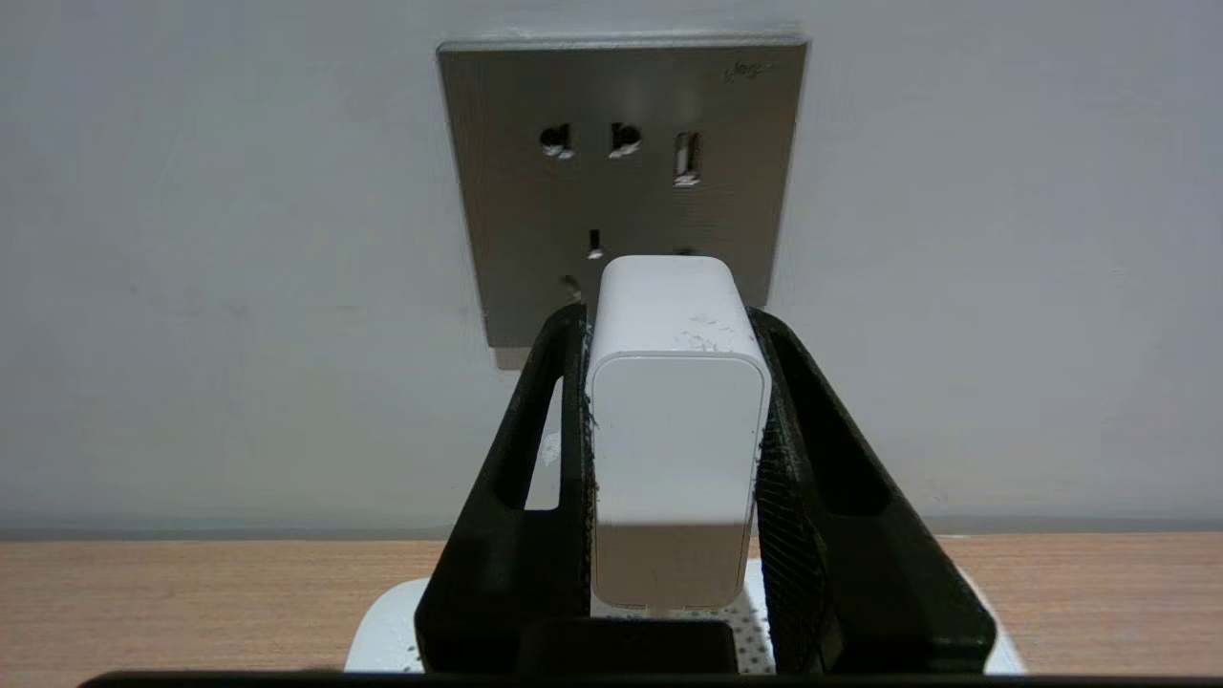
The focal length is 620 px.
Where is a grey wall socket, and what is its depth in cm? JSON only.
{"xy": [620, 182], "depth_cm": 17.6}
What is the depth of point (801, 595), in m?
0.082
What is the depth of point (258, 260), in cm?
19.9
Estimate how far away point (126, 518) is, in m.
0.272
